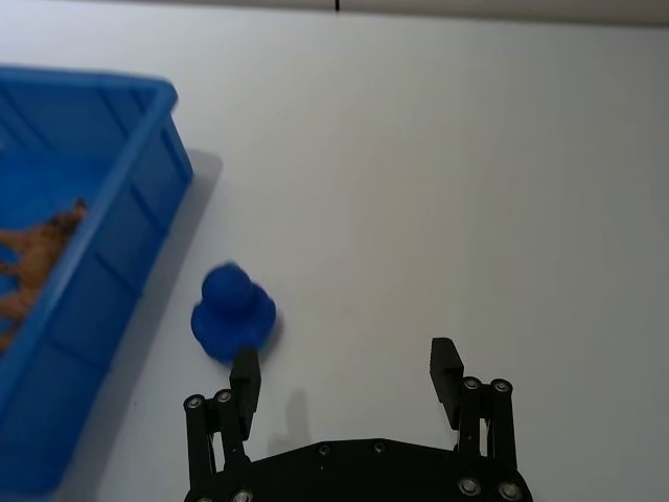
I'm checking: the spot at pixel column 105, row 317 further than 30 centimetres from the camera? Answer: No
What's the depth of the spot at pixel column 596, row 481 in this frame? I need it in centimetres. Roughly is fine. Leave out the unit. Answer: 20
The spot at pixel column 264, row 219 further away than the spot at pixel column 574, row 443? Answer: Yes
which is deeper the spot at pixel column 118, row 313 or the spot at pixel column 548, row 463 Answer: spot at pixel column 118, row 313
